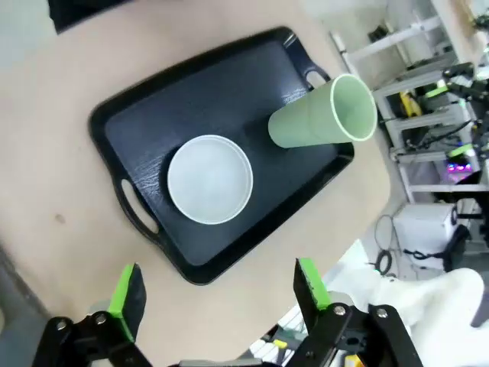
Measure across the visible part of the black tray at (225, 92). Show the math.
Real size ≈ 29.1 cm
Opposite edges: (166, 70), (286, 219)
Apparent size = √((286 - 166)² + (219 - 70)²) = 191 px
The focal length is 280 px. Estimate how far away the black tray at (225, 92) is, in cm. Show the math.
Distance = focal length × real size / apparent size = 280 × 29.1 / 191 = 42.7 cm
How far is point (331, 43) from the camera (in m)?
1.80
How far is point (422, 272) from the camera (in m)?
2.33
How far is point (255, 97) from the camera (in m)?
0.44
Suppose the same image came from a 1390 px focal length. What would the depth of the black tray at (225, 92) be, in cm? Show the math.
Distance = focal length × real size / apparent size = 1390 × 29.1 / 191 = 211.8 cm
